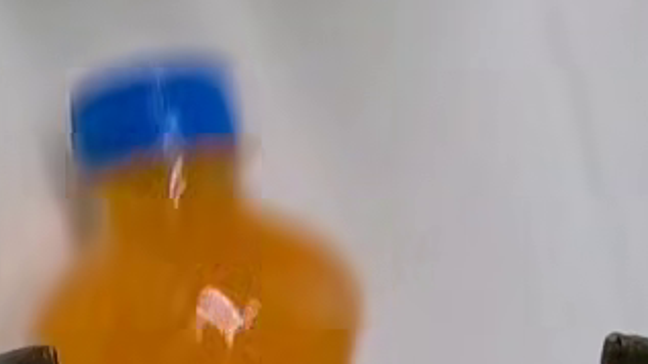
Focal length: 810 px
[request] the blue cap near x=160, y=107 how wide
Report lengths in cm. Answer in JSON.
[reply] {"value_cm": 1.7}
